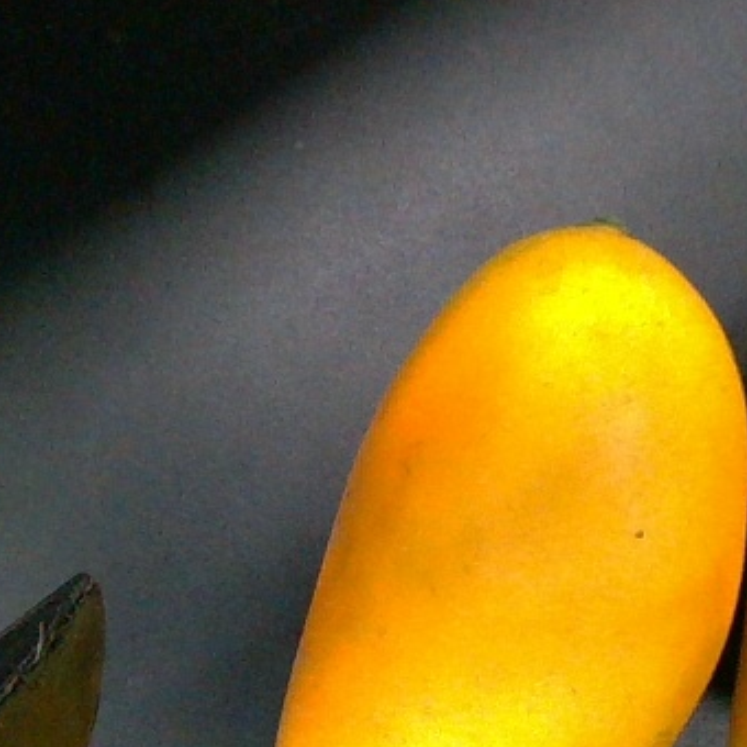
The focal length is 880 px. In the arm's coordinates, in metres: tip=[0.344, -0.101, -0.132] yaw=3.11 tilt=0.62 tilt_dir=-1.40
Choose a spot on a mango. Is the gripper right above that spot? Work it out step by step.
Mango: at (526, 594)
Going straight down, the gripper lands at: (461, 610)
Gap right in the picture ≈ 0.007 m
Gap up in the picture ≈ 0.002 m
Picture right, in the arm's axes = (cos(yaw), sin(yaw)) = (cos(3.11), sin(3.11)) = (-1.000, 0.032)
Picture up, in the arm's axes = (-sin(yaw), cos(yaw)) = (-0.032, -1.000)
Move = gap right * picture right + gap up * picture up = 0.007 * (-1.000, 0.032) + 0.002 * (-0.032, -1.000) = (-0.007, -0.002) m
Target = tip + move = (0.344, -0.101) + (-0.007, -0.002) = (0.337, -0.103) m
Length of the move = sqrt((-0.007)^2 + (-0.002)^2) = 0.007 m
Lined up (within 0.02 m)? 0.007 < 0.02, so yes
